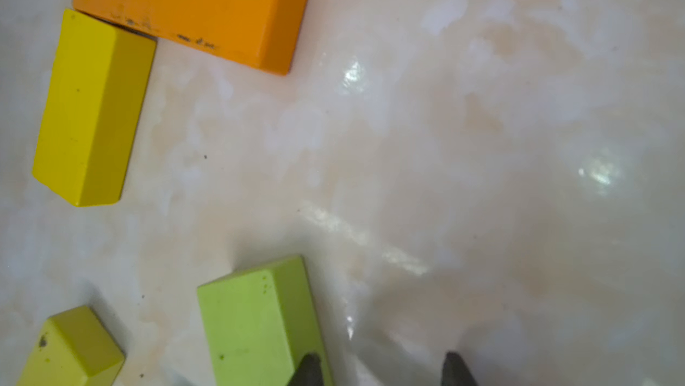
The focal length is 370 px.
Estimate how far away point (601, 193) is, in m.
0.085
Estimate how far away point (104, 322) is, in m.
0.146
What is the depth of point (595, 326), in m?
0.086
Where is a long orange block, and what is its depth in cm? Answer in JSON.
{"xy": [219, 0], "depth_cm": 10.5}
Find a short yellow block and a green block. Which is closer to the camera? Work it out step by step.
Short yellow block: pixel (103, 56), depth: about 12.2 cm
Green block: pixel (255, 306), depth: about 9.8 cm
Depths: 9.8 < 12.2
Closer to the camera: green block
